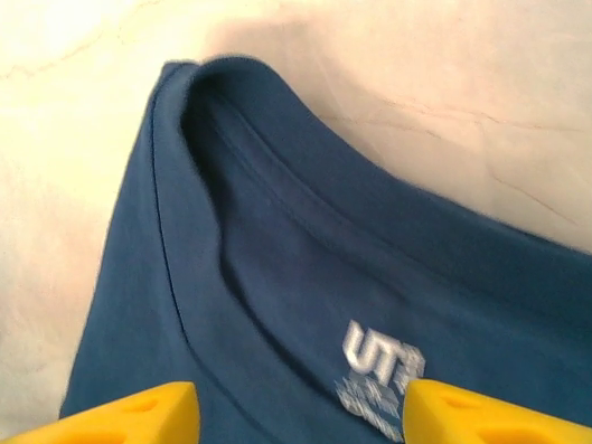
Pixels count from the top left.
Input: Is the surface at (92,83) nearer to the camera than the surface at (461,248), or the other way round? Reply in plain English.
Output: The surface at (461,248) is closer.
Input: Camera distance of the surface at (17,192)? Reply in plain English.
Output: Somewhere near 22.0 cm.
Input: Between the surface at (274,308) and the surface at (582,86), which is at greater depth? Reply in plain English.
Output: The surface at (274,308).
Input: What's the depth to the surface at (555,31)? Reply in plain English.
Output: The surface at (555,31) sits about 12.1 cm away.
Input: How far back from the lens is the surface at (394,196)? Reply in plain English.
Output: Around 13.5 cm.
